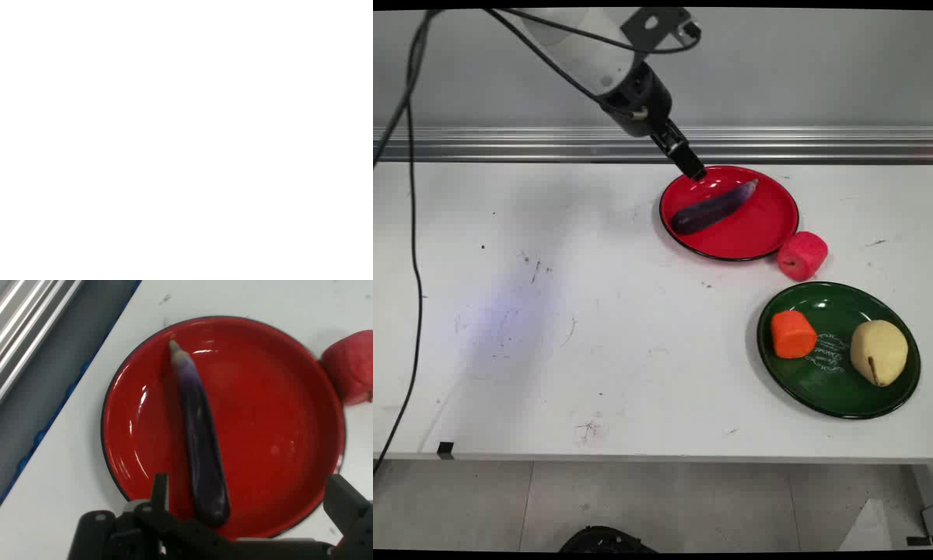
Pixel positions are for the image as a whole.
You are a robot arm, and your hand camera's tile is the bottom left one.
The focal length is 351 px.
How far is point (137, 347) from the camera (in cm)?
38.7
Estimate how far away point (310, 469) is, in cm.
35.2
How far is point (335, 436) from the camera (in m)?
0.35
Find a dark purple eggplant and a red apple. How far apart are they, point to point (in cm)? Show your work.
Dark purple eggplant: pixel (201, 450), depth ≈ 35.1 cm
Red apple: pixel (352, 368), depth ≈ 35.2 cm
Gap in the image plane ≈ 17.0 cm
Depth gap = 35.2 − 35.1 = 0.1 cm
Total distance = √(gap in the image plane² + depth gap²) = √(17.0² + 0.1²) = 17.0 cm
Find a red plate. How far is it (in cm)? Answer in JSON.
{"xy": [274, 414], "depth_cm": 38.0}
